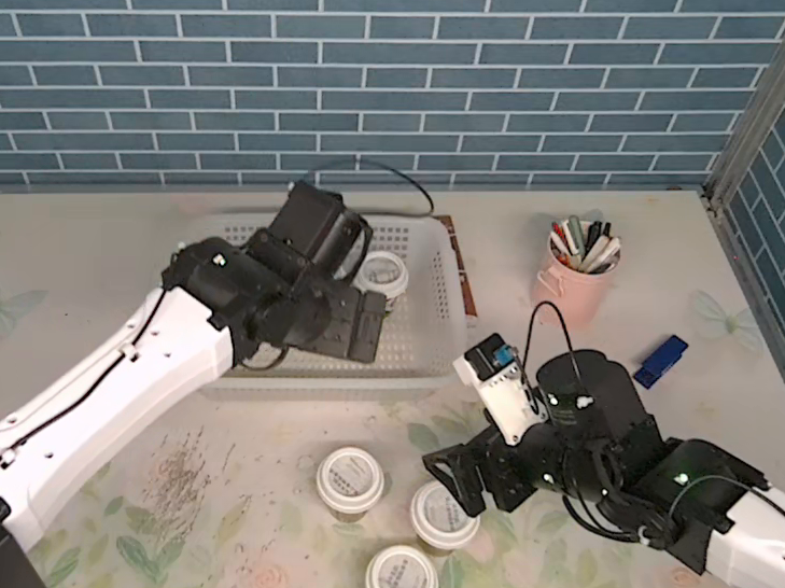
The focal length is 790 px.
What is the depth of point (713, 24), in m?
1.053
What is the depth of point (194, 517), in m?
0.903
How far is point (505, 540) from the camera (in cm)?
89.1
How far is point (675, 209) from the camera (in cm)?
123.9
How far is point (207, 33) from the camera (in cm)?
105.6
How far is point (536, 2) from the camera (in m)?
1.022
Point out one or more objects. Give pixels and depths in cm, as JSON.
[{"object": "yogurt cup", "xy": [348, 483], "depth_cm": 86.3}, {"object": "yogurt cup bottom", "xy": [402, 582], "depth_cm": 79.3}, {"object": "red chopsticks packet", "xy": [468, 294], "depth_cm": 109.1}, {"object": "pens in holder", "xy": [588, 246], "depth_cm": 103.9}, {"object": "blue clip", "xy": [658, 363], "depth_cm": 101.0}]
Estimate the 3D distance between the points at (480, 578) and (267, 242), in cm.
49.4
